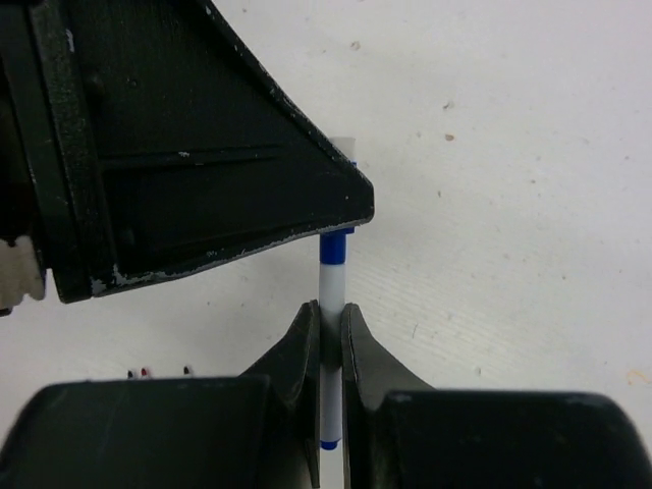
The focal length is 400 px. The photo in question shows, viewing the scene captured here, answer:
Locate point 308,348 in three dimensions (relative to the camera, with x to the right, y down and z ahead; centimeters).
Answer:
(-0.7, 2.5, 10.2)

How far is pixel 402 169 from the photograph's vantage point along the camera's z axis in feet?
0.994

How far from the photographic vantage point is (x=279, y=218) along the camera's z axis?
0.338ft

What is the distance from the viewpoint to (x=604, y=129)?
0.312 meters

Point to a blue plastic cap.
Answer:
(333, 248)

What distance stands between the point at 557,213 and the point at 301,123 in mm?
263

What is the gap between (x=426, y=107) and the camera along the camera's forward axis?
314 millimetres

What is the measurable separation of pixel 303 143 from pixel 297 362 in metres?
0.055

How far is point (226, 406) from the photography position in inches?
1.32

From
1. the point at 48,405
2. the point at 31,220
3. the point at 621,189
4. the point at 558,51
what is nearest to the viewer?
the point at 48,405

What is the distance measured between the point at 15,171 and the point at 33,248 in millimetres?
12

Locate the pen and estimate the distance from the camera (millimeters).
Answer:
(329,282), 136 millimeters

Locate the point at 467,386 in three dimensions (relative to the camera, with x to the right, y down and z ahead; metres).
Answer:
(0.090, 0.092, 0.272)

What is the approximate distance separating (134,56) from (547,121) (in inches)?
12.67

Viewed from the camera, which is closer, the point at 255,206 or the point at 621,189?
the point at 255,206

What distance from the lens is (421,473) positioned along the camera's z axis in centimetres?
3.0

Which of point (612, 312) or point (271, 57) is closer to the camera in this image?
point (612, 312)

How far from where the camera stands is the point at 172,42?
0.079 m

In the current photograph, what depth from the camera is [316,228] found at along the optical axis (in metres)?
0.112
